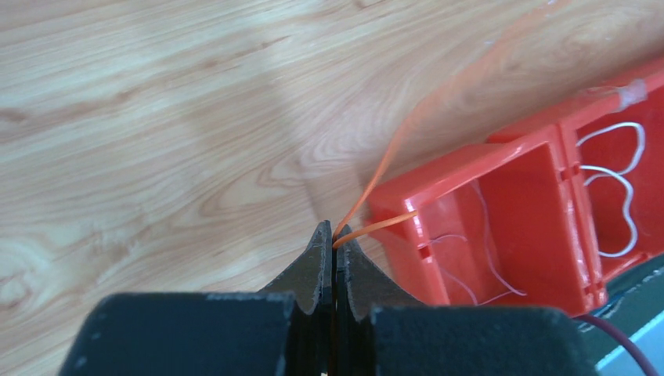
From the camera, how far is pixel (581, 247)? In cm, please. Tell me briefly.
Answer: The depth of pixel (581, 247) is 23.2 cm.
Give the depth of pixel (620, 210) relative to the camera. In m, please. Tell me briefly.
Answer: Pixel (620, 210) sits 0.304 m from the camera.
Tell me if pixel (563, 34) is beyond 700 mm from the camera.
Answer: Nope
